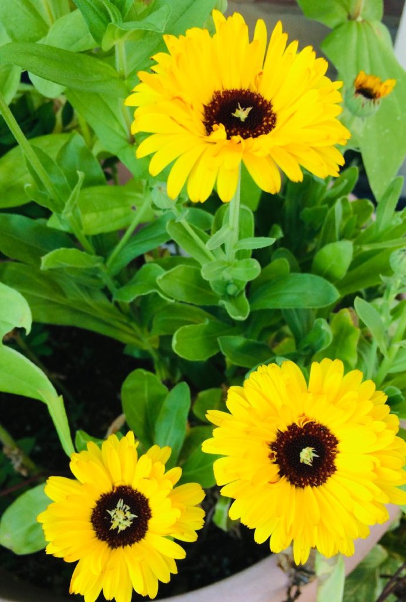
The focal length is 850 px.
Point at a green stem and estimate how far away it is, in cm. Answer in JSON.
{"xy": [234, 224], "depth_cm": 28.3}
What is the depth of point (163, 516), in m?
0.27
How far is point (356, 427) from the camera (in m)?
0.26
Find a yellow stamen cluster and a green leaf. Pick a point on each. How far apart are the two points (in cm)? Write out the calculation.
Yellow stamen cluster: at (121, 517), depth ≈ 28.0 cm
Green leaf: at (294, 293), depth ≈ 32.3 cm
Offset across the image ≈ 9.6 cm
Depth offset = 32.3 − 28.0 = 4.3 cm
Straight-line distance = √(offset across the image² + depth offset²) = √(9.6² + 4.3²) = 10.5 cm
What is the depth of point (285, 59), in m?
0.26
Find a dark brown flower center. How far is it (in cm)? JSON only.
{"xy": [239, 113], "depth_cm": 26.6}
